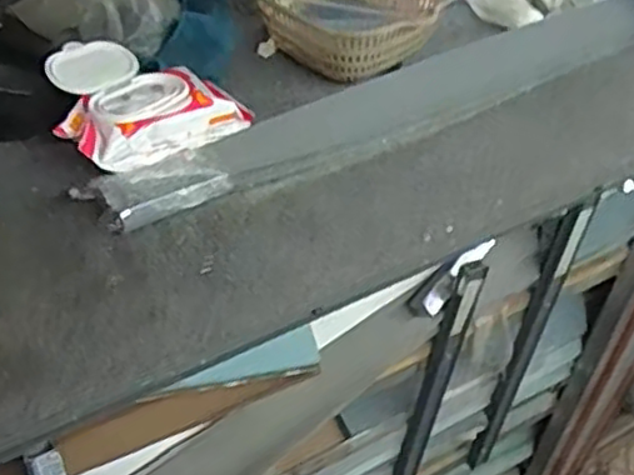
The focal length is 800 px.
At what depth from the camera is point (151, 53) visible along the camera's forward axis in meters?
0.802

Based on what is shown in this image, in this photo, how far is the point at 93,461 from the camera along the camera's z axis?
0.684 metres

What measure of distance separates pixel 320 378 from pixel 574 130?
0.368 m

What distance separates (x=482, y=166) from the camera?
0.794 metres

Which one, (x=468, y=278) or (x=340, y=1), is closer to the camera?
(x=468, y=278)

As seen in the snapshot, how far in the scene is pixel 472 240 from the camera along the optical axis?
722 mm

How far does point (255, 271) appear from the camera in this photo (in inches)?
25.61

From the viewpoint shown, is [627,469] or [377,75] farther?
[627,469]

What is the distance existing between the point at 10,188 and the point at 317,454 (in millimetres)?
489

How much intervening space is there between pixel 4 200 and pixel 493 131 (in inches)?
19.10

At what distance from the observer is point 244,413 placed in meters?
0.743

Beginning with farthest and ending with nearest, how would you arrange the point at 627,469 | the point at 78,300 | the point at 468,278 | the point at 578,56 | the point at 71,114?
1. the point at 627,469
2. the point at 578,56
3. the point at 468,278
4. the point at 71,114
5. the point at 78,300

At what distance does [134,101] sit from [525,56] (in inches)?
18.48

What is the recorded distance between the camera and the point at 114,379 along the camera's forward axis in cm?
55.2

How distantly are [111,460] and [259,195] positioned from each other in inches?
10.57

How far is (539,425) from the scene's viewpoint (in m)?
1.345

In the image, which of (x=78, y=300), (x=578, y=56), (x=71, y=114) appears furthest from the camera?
(x=578, y=56)

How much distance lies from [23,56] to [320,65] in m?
0.295

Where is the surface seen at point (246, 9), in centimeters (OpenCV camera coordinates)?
(-8.6, -27.8, 98.4)

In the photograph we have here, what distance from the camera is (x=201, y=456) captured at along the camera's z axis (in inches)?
28.64

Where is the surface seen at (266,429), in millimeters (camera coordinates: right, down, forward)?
(-48, 182, 752)

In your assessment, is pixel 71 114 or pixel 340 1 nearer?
pixel 71 114

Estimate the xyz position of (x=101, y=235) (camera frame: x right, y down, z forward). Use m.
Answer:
(-0.175, -0.001, 0.649)
